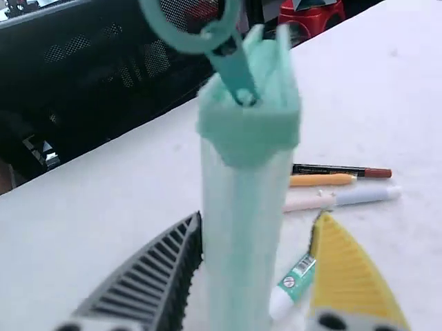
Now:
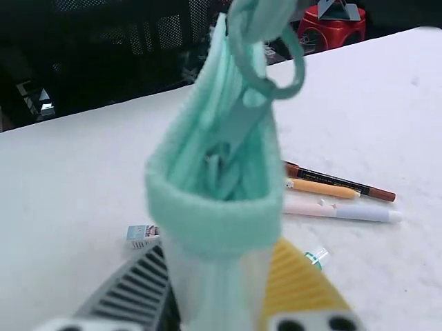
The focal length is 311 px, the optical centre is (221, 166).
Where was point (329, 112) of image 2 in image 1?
[314, 103]
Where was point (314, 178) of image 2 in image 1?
[309, 171]
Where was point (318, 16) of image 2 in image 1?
[294, 8]
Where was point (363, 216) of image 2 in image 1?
[362, 198]
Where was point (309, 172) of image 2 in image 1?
[303, 166]
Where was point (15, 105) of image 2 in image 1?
[26, 158]
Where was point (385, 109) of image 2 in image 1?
[368, 89]
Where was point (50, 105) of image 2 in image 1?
[54, 154]
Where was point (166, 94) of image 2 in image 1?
[158, 121]
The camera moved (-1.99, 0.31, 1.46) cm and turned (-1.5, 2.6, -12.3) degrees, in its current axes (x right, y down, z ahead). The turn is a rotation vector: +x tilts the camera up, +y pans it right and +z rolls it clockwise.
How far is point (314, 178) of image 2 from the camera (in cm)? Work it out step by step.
Same point in image 1: (309, 171)
Lens distortion: small
Corrected for the turn = (309, 171) rotated by (1.5, -2.6, 12.3) degrees = (292, 180)
Parallax in x = 292 - 314 = -22 px
Pixels from centre = 292 - 221 = 71 px
Depth = (focal length × move right - pixels from centre × move ahead) / parallax = (311 × (-1.99) - 71 × 1.46) / (-22) = (-618.89 - 103.66) / (-22) = -722.55 / (-22) = 32.8 cm
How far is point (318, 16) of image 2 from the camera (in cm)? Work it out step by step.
Same point in image 1: (294, 8)
Lens distortion: small
Corrected for the turn = (294, 8) rotated by (1.5, -2.6, 12.3) degrees = (313, 17)
Parallax in x = 313 - 318 = -5 px, too small to triangulate
Estimated depth ≈ 155.7 cm
